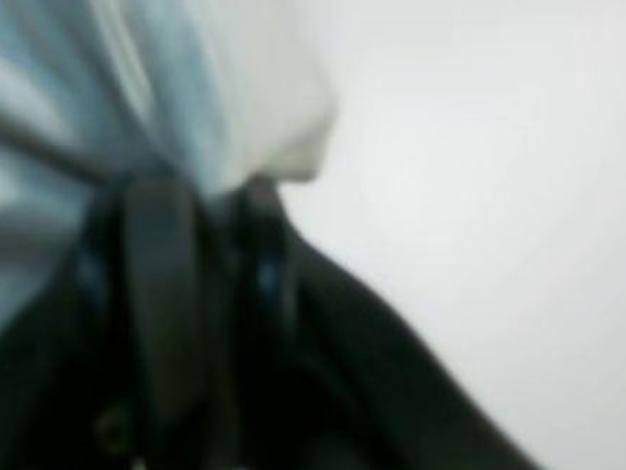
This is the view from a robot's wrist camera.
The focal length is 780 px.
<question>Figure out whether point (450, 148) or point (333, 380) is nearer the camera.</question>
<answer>Point (333, 380).</answer>
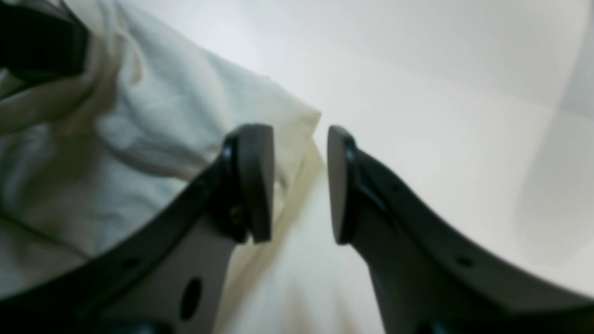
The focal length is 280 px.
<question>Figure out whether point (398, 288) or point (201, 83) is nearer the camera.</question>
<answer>Point (398, 288).</answer>
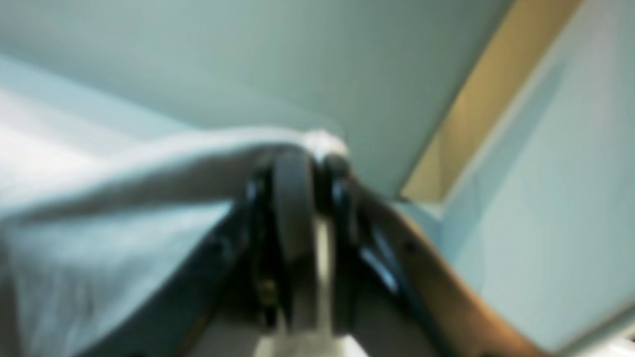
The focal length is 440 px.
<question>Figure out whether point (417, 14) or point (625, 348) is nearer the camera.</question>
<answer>Point (417, 14).</answer>
